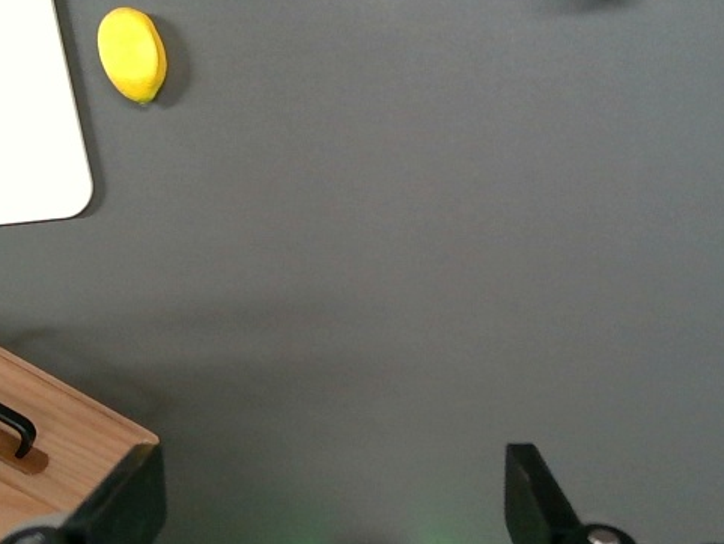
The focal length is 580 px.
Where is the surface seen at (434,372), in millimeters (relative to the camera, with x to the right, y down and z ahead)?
(81, 113, 654)

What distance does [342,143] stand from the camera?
583 millimetres

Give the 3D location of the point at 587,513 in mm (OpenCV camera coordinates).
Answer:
(275, 294, 709)

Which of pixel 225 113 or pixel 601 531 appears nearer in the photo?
pixel 601 531

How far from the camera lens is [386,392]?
66.0 cm

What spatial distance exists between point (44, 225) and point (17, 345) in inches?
5.71

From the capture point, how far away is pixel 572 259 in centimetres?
61.9

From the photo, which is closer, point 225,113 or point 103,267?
point 225,113

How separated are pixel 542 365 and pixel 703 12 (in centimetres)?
39.4

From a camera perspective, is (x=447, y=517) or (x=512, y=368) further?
(x=447, y=517)

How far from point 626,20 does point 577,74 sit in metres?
0.068

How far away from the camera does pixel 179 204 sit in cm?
59.8

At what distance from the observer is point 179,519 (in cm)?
70.5

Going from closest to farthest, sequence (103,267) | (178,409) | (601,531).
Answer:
(601,531), (103,267), (178,409)

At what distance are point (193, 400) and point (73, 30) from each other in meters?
0.404

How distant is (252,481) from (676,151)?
1.955 ft

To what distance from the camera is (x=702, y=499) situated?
0.706 metres

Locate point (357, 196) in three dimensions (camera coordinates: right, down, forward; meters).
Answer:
(-0.004, -0.078, 0.598)

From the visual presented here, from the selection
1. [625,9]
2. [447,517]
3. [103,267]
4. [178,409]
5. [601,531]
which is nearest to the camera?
[601,531]

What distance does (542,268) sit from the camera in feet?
2.040

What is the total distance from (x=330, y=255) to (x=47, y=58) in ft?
1.108

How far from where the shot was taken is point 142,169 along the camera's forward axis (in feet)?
1.931

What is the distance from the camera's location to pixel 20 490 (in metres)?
0.507
